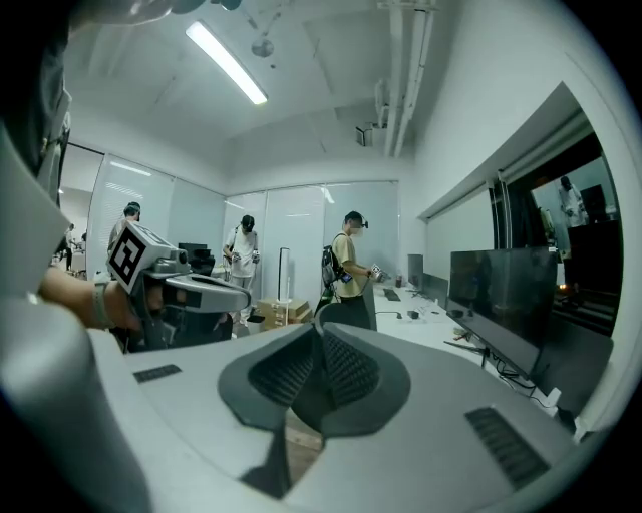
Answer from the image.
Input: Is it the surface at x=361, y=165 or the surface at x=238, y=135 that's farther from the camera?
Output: surface at x=238, y=135
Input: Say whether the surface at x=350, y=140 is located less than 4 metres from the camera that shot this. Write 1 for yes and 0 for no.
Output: 1
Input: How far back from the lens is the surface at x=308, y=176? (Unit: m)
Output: 2.46
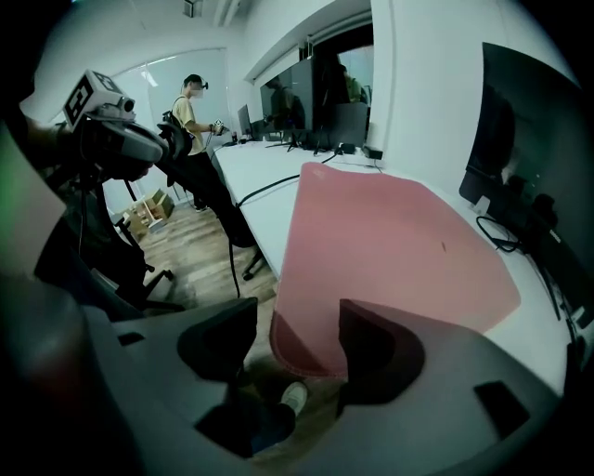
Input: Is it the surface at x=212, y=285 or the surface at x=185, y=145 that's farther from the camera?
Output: surface at x=212, y=285
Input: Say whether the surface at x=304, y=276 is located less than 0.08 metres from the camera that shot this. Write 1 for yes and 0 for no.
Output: 0
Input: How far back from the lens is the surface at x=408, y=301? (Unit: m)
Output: 0.10
